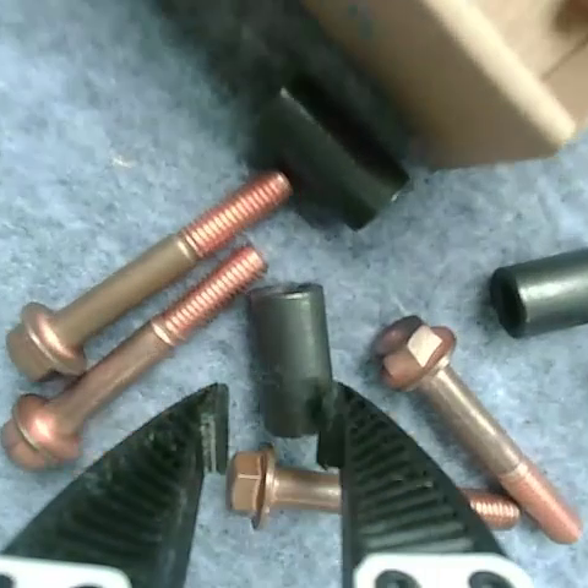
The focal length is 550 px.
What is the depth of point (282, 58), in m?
0.13
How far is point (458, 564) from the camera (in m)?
0.07
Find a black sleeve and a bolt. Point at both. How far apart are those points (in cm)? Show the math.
Black sleeve: pixel (290, 357), depth ≈ 12.5 cm
Bolt: pixel (290, 486), depth ≈ 13.4 cm
Offset in the image plane ≈ 3.3 cm
Depth offset = 13.4 − 12.5 = 0.9 cm
Straight-line distance = √(offset in the image plane² + depth offset²) = √(3.3² + 0.9²) = 3.4 cm
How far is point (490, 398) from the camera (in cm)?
14.2
